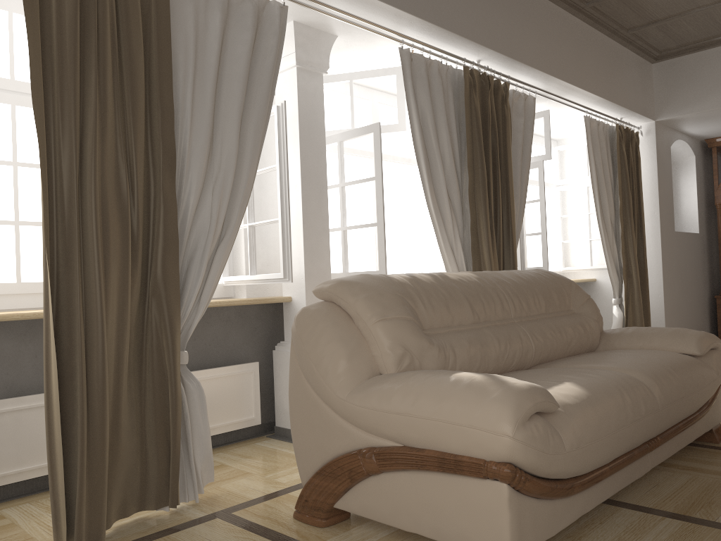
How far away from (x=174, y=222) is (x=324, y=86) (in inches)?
86.5

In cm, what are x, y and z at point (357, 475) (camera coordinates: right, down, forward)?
(-1, 68, 208)

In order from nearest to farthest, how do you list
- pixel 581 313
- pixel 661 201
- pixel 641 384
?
pixel 641 384
pixel 581 313
pixel 661 201

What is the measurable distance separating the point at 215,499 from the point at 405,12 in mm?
2588

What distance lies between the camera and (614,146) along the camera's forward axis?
576cm

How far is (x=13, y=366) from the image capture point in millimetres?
2723

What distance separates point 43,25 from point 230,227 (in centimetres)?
101

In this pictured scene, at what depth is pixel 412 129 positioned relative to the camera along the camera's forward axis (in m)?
3.65

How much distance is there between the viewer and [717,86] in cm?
565

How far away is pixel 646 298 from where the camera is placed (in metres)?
5.84

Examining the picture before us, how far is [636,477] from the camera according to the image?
2.34 m

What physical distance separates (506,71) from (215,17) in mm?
2392

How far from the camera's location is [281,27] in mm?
2951

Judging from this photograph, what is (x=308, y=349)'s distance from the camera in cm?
229

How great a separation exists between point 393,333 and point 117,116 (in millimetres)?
1288

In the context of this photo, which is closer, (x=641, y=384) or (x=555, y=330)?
(x=641, y=384)

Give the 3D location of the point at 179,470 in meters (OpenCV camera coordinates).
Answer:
(-0.69, 0.76, 2.36)

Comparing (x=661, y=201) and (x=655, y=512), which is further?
(x=661, y=201)

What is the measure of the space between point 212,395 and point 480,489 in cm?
190

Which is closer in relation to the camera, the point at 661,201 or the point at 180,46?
the point at 180,46

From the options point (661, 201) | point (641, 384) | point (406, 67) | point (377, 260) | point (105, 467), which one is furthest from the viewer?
point (661, 201)

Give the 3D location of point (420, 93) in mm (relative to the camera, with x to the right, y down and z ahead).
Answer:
(358, -1053, 3714)

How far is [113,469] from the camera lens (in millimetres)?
2257
